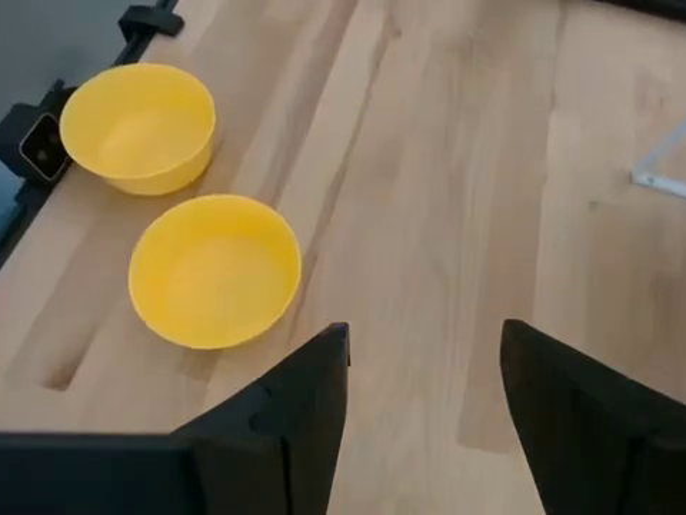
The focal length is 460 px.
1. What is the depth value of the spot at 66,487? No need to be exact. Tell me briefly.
Looks like 4 cm.
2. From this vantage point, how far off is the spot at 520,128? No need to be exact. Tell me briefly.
Approximately 46 cm.
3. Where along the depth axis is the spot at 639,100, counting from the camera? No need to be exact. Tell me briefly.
49 cm, roughly.
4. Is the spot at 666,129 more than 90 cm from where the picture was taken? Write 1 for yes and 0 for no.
0
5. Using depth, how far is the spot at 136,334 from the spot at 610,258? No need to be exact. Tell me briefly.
I'd say 40 cm.
